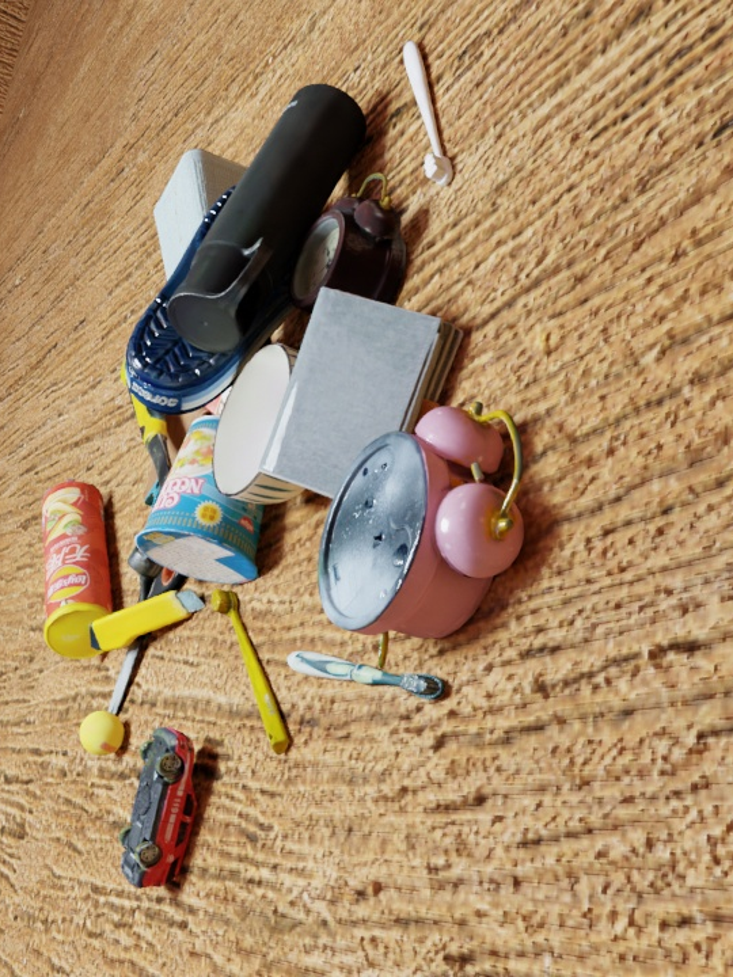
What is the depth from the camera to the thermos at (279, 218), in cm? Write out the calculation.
Opposite edges: (345, 92), (197, 349)
Physical span across the line of sight ≈ 22.3 cm
Span in pixels = √((345 − 197)² + (349 − 92)²) = 297 px
Focal length ≈ 1250 px
Depth = focal length × physical span ÷ span in pixels = 1250 × 22.3 ÷ 297 = 93.9 cm
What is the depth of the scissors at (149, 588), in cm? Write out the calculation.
Opposite edges: (179, 572), (110, 712)
Physical span across the line of sight ≈ 14.1 cm
Span in pixels = √((179 − 110)² + (712 − 572)²) = 156 px
Depth = focal length × physical span ÷ span in pixels = 1250 × 14.1 ÷ 156 = 113.0 cm
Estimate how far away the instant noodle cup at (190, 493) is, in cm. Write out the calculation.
Opposite edges: (205, 416), (205, 582)
Physical span across the line of sight ≈ 13.0 cm
Span in pixels = 582 − 416 = 166 px
Depth = focal length × physical span ÷ span in pixels = 1250 × 13.0 ÷ 166 = 97.9 cm
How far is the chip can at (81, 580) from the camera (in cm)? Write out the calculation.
Opposite edges: (74, 481), (79, 659)
Physical span across the line of sight ≈ 18.5 cm
Span in pixels = √((79 − 74)² + (659 − 481)²) = 178 px
Depth = focal length × physical span ÷ span in pixels = 1250 × 18.5 ÷ 178 = 129.9 cm
